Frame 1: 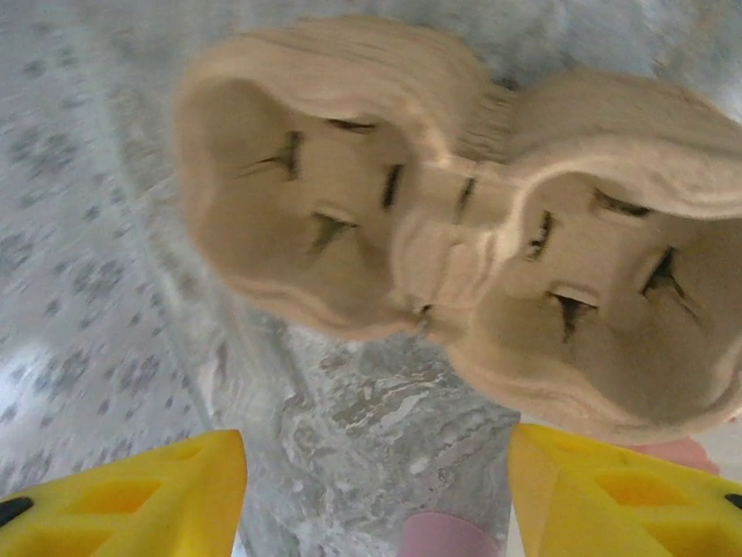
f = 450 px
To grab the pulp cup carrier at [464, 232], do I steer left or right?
right
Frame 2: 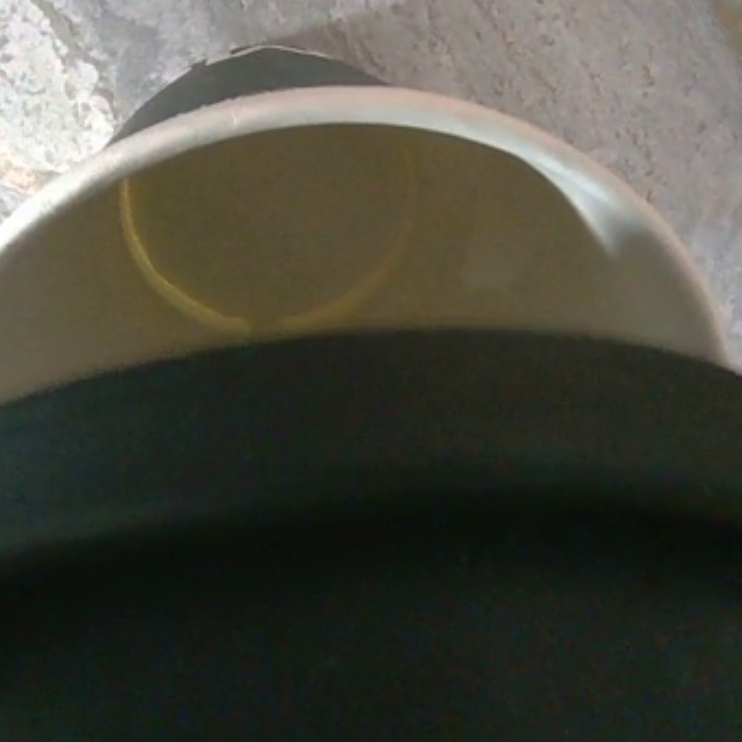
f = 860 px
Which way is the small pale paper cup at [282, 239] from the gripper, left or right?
left
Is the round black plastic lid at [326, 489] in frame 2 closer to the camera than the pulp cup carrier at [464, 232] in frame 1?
Yes
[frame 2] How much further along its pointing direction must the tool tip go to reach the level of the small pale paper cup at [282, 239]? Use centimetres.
9.9
